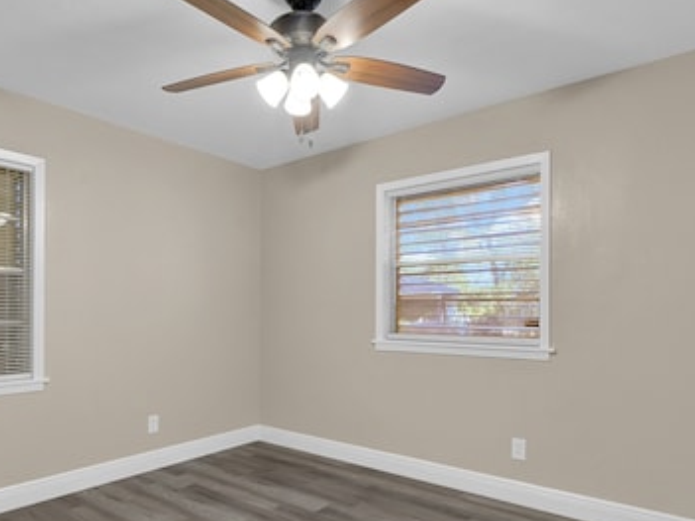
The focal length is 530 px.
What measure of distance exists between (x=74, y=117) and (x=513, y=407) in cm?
350

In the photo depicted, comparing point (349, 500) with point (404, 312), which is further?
point (404, 312)

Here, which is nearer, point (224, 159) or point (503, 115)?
point (503, 115)

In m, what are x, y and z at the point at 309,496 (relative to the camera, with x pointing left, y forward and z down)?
(0.25, 3.34, 1.57)

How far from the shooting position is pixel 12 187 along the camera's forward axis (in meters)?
3.33

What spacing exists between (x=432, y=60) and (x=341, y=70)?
764 mm

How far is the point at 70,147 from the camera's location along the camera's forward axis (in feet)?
11.6

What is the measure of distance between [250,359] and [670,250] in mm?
3317

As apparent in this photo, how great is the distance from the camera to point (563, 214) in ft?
10.8

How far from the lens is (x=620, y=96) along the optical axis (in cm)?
314

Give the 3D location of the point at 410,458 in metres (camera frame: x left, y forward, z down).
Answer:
(-0.46, 3.75, 1.46)

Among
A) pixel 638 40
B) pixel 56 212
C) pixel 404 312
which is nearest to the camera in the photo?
pixel 638 40

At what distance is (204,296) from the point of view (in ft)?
14.4

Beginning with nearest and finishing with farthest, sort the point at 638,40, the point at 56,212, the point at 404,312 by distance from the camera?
the point at 638,40
the point at 56,212
the point at 404,312

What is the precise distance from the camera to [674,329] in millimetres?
2863

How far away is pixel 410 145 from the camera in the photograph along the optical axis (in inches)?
157

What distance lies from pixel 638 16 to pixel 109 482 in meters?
4.13

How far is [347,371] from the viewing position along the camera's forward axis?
419cm

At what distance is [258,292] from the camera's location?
4872 millimetres

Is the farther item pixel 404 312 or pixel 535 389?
pixel 404 312

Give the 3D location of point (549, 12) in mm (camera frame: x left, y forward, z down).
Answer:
(-907, 2549, -1105)

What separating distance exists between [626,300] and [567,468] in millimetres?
1048

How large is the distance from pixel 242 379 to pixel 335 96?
118 inches
